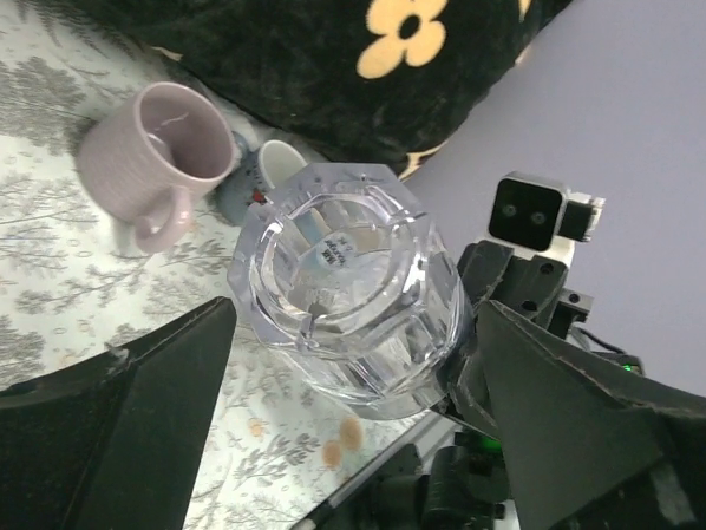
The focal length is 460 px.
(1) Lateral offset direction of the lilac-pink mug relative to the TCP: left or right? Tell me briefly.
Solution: Easy: left.
